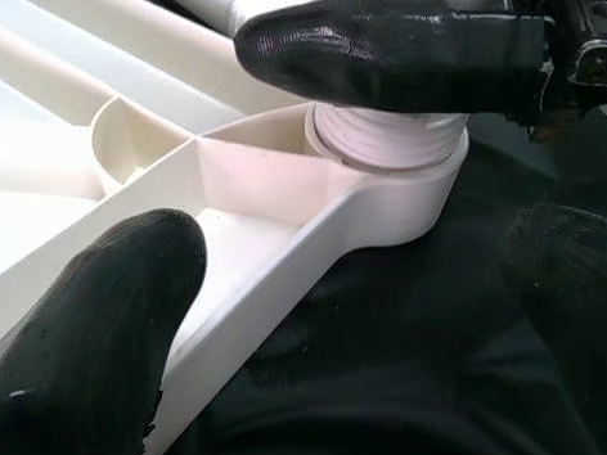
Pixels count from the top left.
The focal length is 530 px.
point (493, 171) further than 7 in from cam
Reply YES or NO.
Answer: YES
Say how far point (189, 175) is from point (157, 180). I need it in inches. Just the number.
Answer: 0.4
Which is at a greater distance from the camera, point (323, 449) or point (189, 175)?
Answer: point (189, 175)
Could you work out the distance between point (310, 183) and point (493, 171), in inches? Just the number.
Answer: 3.7
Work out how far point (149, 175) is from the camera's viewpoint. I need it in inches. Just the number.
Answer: 6.0
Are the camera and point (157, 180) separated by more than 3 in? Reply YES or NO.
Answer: YES
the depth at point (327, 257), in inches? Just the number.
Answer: 6.3
